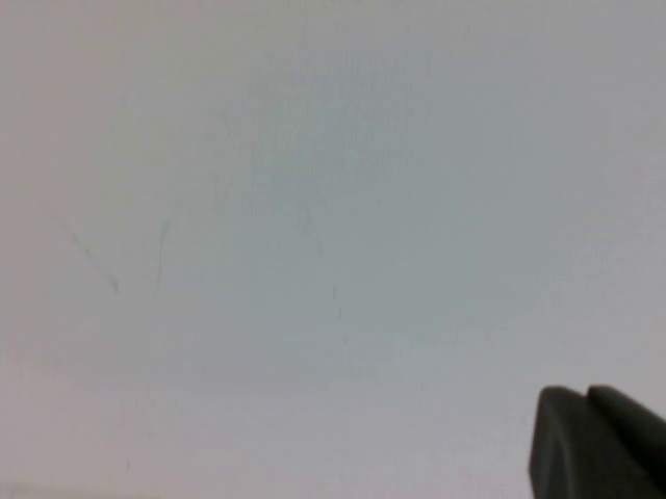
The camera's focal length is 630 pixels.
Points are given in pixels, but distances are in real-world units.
### Compute the norm of the vector from point (x=407, y=251) to point (x=604, y=291). Tell me briefly.
156 millimeters or so.

### How far is it from point (x=305, y=186) over to point (x=636, y=375)? Tell me briefly.
Somewhere around 308 millimeters.

### What depth would a depth sensor at the camera report for point (x=549, y=103)? Tell me briefly.
Depth: 447 millimeters.

### Work out how far point (x=604, y=291) is from the camera's viewpoint. Tell me briefly.
It's about 494 millimeters away.

### Nearer to camera: point (x=636, y=375), or point (x=602, y=443)? Tell me briefly.
Looks like point (x=602, y=443).

### From point (x=549, y=103), how far is point (x=636, y=346)? Tell me briefly.
I'd say 210 millimeters.

